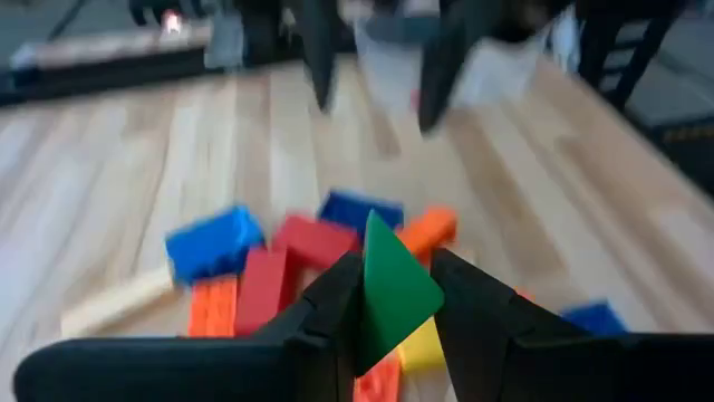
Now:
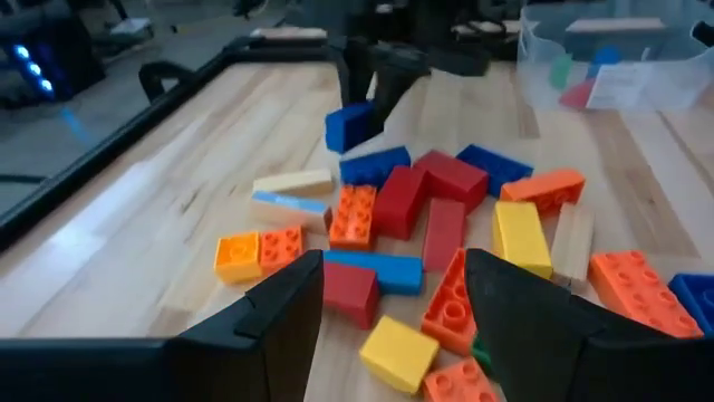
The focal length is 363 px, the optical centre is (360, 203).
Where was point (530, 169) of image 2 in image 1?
[400, 211]
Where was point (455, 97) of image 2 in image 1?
[303, 116]
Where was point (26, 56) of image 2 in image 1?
out of view
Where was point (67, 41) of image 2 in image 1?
out of view
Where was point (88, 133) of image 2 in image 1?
out of view
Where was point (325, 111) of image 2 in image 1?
[148, 168]
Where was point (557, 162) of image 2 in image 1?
[425, 184]
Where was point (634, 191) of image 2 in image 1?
[501, 204]
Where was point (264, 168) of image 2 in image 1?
[78, 283]
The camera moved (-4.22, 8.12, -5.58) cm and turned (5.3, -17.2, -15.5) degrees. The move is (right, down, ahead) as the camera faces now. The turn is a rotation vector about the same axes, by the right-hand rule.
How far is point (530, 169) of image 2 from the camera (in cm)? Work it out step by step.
Same point in image 1: (400, 211)
Lens distortion: small
With the camera's turn undone = (400, 211) rotated by (-5.3, 17.2, 15.5) degrees = (508, 274)
Disparity in y = 274 - 169 = 105 px
Pixels from centre = 274 - 203 = 71 px
Depth = (focal length * move down - pixels from centre * move ahead) / disparity = (363 * 8.12 - 71 * (-5.58)) / 105 = (2947.56 - (-396.18)) / 105 = 3343.74 / 105 = 31.8 cm
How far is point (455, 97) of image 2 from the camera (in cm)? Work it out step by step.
Same point in image 1: (303, 116)
Lens distortion: small
With the camera's turn undone = (303, 116) rotated by (-5.3, 17.2, 15.5) degrees = (432, 153)
Disparity in y = 153 - 97 = 56 px
Pixels from centre = 153 - 203 = -50 px
Depth = (focal length * move down - pixels from centre * move ahead) / disparity = (363 * 8.12 - (-50) * (-5.58)) / 56 = (2947.56 - 279) / 56 = 2668.56 / 56 = 47.7 cm
